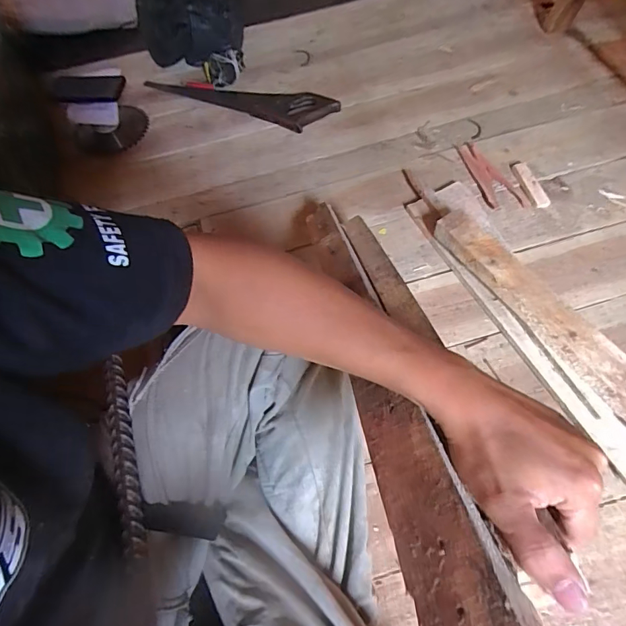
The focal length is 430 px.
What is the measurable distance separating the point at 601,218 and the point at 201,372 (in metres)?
0.75

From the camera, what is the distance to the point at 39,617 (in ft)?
0.91

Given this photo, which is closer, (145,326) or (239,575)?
(145,326)

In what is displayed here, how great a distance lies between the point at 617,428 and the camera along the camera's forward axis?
57.6 centimetres

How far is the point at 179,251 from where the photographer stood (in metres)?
0.29

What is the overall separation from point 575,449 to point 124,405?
443 mm

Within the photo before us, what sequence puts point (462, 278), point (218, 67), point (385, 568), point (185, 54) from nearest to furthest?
point (385, 568) → point (462, 278) → point (218, 67) → point (185, 54)

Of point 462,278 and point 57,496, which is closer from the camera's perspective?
point 57,496

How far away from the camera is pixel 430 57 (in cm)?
104.4

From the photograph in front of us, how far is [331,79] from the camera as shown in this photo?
1.07 meters

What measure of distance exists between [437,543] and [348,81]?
1.05 m

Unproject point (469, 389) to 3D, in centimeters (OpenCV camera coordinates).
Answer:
(10.1, 5.0, 28.1)

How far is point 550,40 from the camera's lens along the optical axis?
1039 millimetres

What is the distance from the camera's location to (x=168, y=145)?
0.96m

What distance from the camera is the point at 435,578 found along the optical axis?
21.7cm

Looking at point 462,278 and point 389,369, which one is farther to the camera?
point 462,278

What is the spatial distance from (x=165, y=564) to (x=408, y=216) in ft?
2.15

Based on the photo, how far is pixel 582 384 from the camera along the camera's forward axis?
59.7cm

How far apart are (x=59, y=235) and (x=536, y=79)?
3.530 feet

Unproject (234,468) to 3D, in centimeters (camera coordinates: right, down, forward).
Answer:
(-8.9, 17.6, 48.8)

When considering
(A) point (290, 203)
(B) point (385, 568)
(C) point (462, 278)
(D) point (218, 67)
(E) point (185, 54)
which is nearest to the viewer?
(B) point (385, 568)

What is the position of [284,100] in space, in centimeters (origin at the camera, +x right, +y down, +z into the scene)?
(-6.5, -48.3, 98.1)

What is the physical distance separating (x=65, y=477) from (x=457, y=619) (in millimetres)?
264
